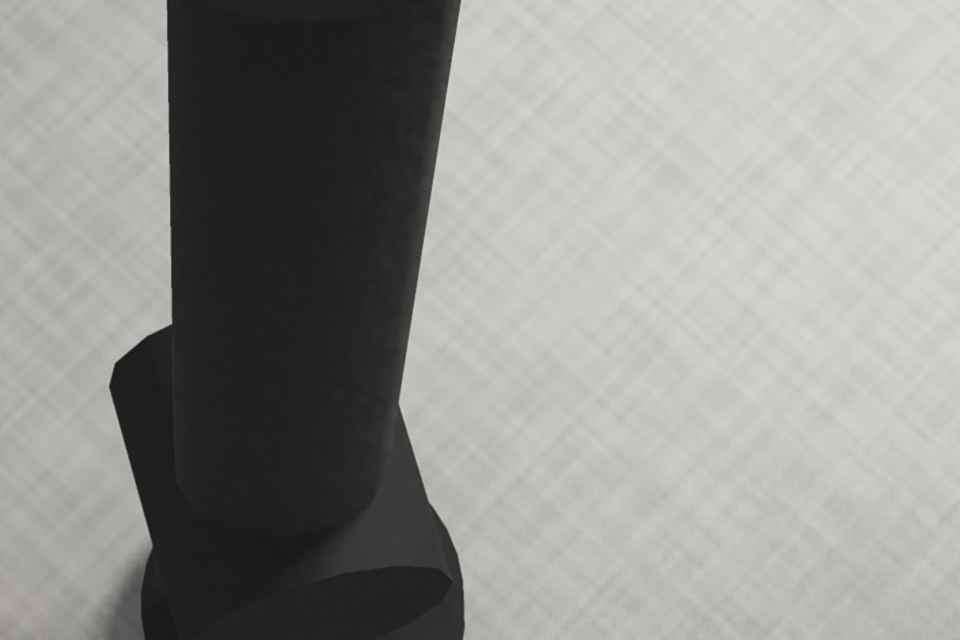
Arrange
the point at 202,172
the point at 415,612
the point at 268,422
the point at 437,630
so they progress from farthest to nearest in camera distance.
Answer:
the point at 437,630 > the point at 415,612 > the point at 268,422 > the point at 202,172

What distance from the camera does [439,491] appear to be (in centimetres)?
131.8

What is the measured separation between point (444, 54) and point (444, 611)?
1.564 ft

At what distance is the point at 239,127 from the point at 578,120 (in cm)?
56.4

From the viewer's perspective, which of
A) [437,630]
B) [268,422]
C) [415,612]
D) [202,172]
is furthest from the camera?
[437,630]

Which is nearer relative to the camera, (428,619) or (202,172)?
(202,172)

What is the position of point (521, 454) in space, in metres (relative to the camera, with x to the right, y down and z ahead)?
(0.016, 0.051, 1.323)

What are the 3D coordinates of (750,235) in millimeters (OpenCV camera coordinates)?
(105, -33, 1354)

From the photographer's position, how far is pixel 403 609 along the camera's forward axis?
3.749ft

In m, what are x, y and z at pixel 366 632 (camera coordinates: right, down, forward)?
(-0.038, 0.104, 1.155)

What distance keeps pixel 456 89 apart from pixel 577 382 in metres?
0.131

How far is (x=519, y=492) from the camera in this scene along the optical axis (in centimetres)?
131.8

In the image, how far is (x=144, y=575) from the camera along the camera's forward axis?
127.5cm

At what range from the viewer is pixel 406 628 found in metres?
1.264

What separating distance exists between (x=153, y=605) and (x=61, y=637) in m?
0.051

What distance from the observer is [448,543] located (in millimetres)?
1277

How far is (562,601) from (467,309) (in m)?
0.122

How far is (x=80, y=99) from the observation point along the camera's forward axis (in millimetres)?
1376

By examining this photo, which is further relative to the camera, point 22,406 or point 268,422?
point 22,406

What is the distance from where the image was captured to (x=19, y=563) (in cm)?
131.0

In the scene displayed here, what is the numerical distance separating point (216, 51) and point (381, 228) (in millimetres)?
103

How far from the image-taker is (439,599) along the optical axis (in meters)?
1.144

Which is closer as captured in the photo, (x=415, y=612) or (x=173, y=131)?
(x=173, y=131)
